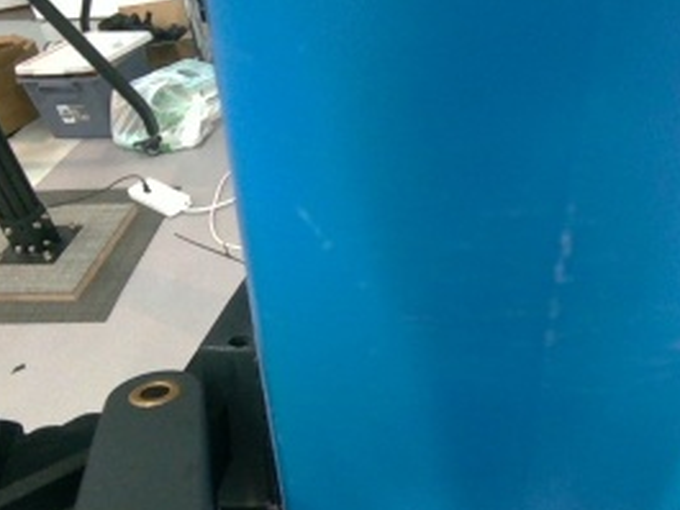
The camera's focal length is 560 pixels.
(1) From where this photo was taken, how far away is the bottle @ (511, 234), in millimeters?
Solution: 41 mm.
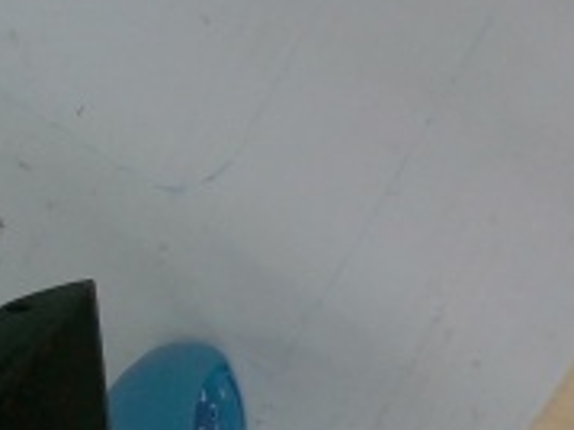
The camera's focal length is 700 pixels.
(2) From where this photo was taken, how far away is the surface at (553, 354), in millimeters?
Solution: 332 mm.
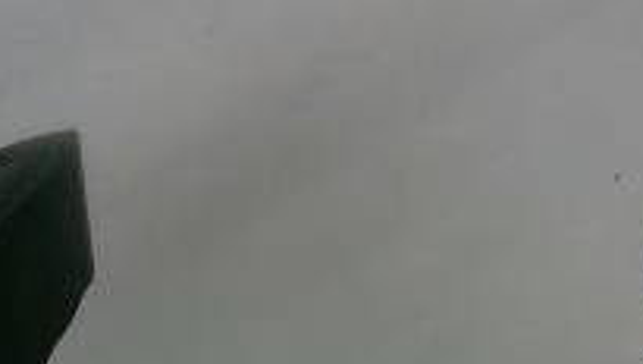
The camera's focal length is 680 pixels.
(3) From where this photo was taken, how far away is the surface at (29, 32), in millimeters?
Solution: 175 mm.
